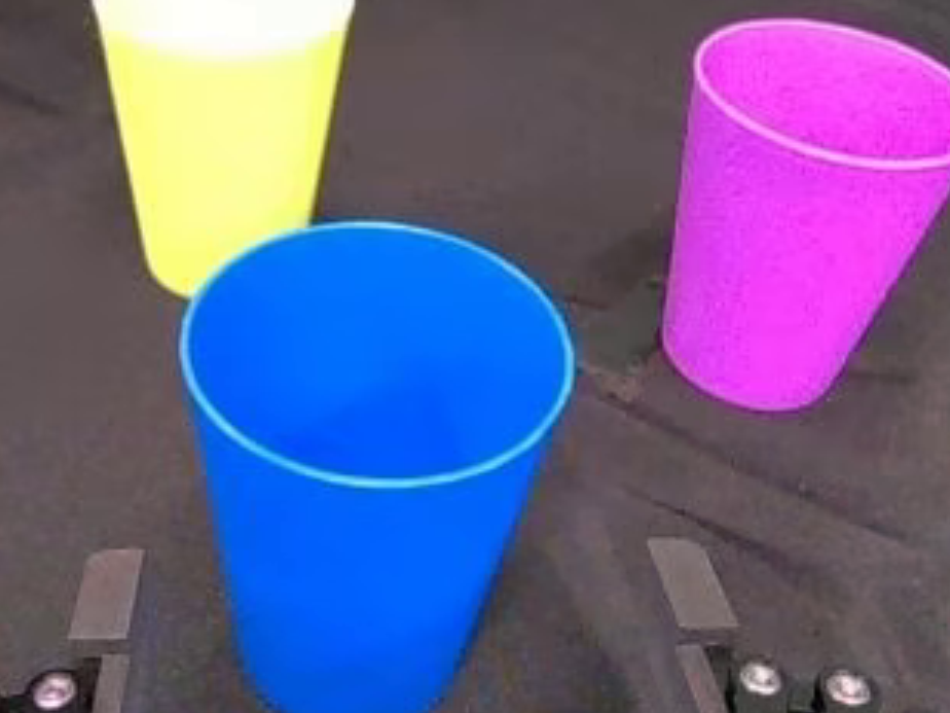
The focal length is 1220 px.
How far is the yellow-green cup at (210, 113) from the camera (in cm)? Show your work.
Actual size ≈ 5.5 cm
Opposite edges: (119, 132), (337, 87)
Size in pixels = √((337 - 119)² + (132 - 87)²) = 223 px
Depth = focal length · actual size / size in pixels = 1220 · 5.5 / 223 = 30.1 cm
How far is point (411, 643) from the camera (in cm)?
20.5
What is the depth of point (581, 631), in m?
0.250
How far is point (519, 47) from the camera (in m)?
0.454
